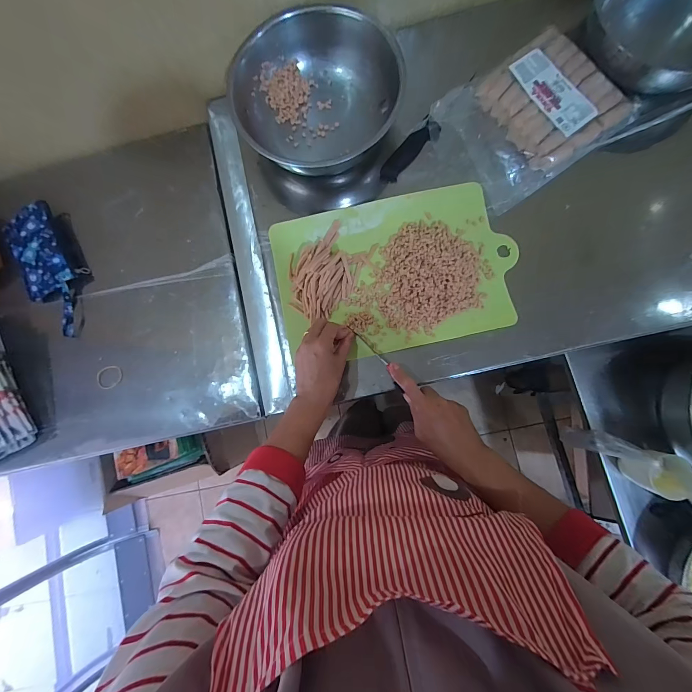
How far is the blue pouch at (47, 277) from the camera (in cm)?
66.1
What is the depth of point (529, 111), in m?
0.503
